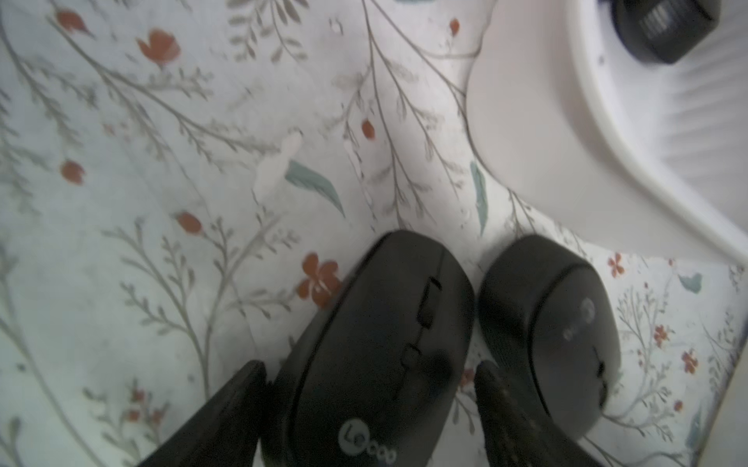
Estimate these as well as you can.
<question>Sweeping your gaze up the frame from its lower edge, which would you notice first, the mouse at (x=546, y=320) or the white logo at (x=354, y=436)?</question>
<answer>The white logo.</answer>
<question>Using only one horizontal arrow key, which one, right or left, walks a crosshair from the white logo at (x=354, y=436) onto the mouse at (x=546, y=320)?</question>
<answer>Right.</answer>
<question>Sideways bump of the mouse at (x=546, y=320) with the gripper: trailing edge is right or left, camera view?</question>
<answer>Left.</answer>
